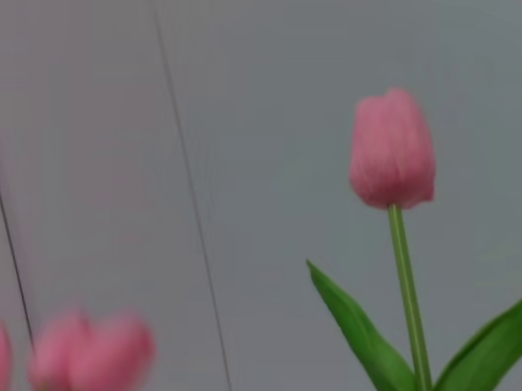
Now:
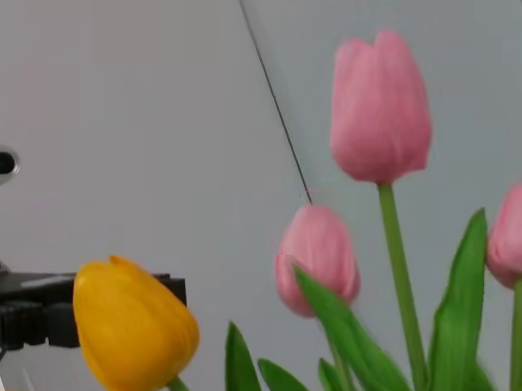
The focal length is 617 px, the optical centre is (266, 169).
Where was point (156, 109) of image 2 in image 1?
out of view
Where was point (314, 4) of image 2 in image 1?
[18, 64]
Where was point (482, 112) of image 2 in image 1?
[142, 186]
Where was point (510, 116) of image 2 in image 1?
[161, 193]
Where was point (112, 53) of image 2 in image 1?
out of view
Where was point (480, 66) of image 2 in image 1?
[144, 149]
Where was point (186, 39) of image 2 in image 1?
out of view
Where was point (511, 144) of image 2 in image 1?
[160, 214]
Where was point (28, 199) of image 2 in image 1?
out of view
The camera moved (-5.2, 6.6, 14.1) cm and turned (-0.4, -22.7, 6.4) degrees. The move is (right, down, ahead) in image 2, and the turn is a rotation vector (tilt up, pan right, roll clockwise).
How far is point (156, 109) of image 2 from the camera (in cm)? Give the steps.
Same point in image 1: out of view, so can't triangulate
Depth ≈ 71.2 cm
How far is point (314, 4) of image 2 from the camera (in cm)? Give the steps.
Same point in image 1: (18, 64)
Lens distortion: small
Corrected for the turn = (18, 64) rotated by (0.4, 22.7, -6.4) degrees = (265, 81)
Disparity in y = 81 − 4 = 77 px
Pixels from centre = 81 − 169 = -88 px
Depth = (focal length × move down − pixels from centre × move ahead) / disparity = (617 × 6.6 − (-88) × 14.1) / 77 = (4072.2 − (-1240.8)) / 77 = 5313 / 77 = 69.0 cm
